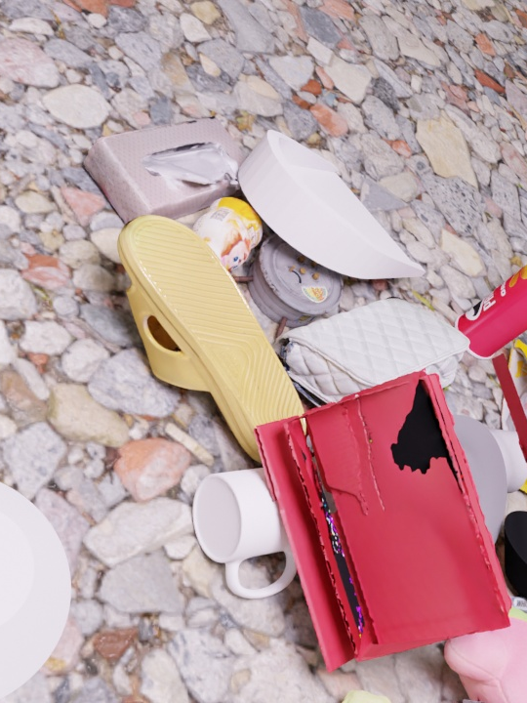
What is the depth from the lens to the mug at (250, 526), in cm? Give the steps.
Opposite edges: (222, 472), (264, 598)
Real size parallel to the image plane: about 11.5 cm
Size in the image = sqrt((264 - 222)^2 + (598 - 472)^2) = 133 px
Focal length: about 900 px
Distance from the camera = focal length * real size / size in the image = 900 * 11.5 / 133 = 77.8 cm
